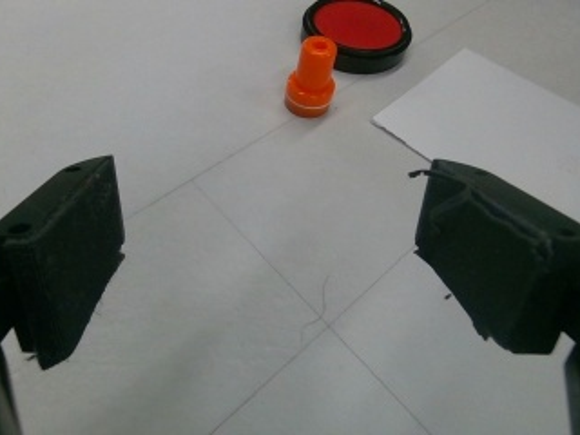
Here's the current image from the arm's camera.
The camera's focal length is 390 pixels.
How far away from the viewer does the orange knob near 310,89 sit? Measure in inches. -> Close to 8.1 inches.
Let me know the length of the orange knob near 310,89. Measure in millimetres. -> That's around 39 millimetres.
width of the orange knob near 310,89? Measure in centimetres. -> 2.3 centimetres, roughly.
